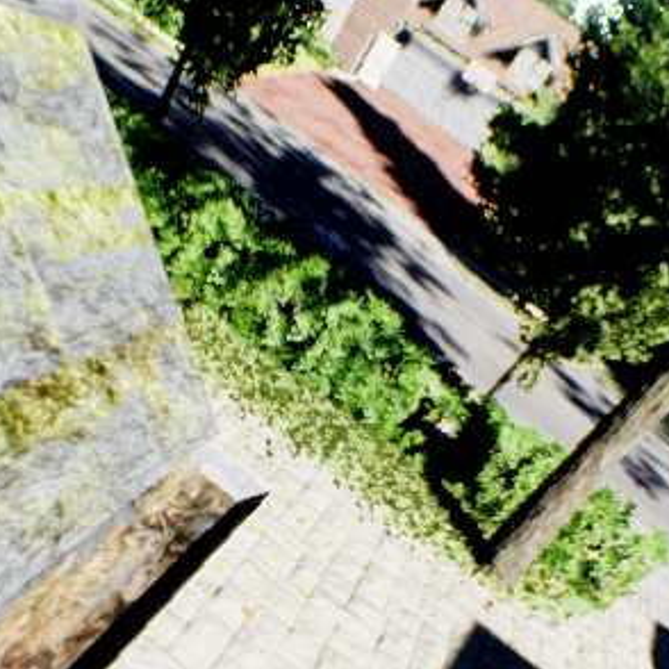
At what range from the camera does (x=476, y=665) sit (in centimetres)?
752

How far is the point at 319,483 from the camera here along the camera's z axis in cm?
884

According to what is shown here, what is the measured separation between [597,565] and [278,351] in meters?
5.92

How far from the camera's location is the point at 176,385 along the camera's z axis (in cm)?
169

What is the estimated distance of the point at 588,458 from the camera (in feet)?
29.0

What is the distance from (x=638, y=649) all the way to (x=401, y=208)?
19.5 m

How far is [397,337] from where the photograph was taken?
36.4 ft

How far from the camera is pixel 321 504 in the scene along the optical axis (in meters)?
8.49

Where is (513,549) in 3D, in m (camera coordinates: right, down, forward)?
(2.28, 2.77, 9.13)

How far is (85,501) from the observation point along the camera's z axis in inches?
50.9

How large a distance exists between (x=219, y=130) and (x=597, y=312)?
12637 mm

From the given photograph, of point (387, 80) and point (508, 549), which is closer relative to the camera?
point (508, 549)

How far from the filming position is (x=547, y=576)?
399 inches

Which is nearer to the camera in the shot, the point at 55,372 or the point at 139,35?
the point at 55,372

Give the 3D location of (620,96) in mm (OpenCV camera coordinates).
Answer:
(8817, -7050, 25698)

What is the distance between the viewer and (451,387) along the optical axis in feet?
35.8

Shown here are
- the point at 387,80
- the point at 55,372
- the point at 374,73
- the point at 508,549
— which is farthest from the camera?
the point at 387,80

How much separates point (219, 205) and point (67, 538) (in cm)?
993

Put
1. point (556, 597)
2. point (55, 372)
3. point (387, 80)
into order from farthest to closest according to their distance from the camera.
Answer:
point (387, 80) → point (556, 597) → point (55, 372)

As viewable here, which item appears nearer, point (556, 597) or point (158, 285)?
point (158, 285)

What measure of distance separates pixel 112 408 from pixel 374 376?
9175mm

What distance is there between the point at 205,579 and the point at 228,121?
18.4 metres

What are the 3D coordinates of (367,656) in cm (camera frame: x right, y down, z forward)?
(33, 313, 665)
